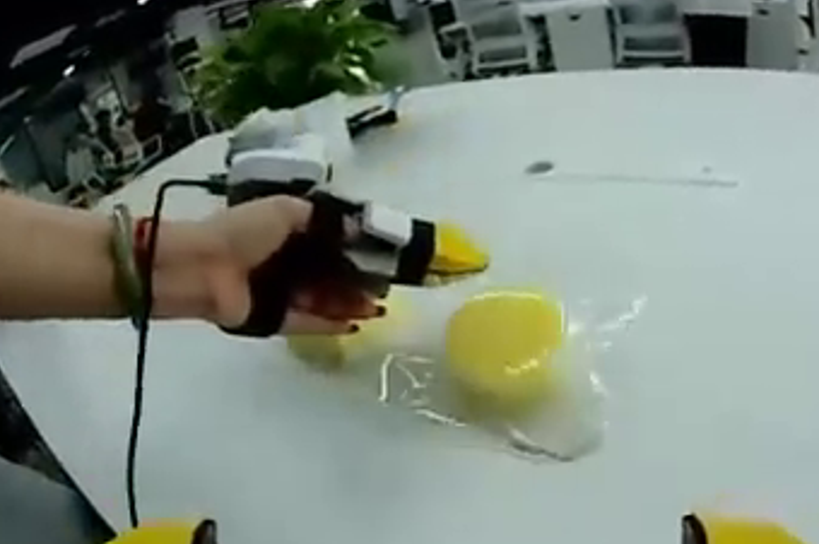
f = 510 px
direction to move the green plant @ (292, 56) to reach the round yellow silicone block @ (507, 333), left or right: right
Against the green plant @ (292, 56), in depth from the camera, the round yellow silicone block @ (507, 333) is closer.
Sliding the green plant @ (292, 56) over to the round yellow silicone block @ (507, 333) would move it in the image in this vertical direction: down.
